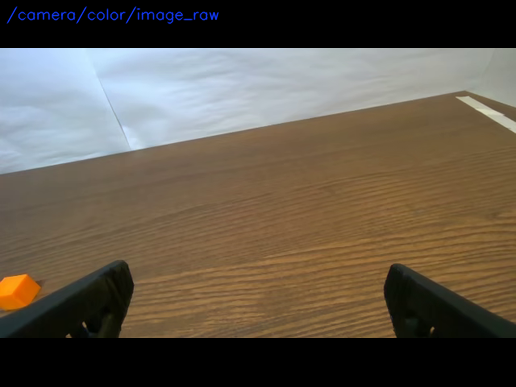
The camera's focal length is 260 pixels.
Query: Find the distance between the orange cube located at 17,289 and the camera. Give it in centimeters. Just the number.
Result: 29.0
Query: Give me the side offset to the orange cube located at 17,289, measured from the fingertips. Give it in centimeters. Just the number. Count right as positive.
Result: -26.8
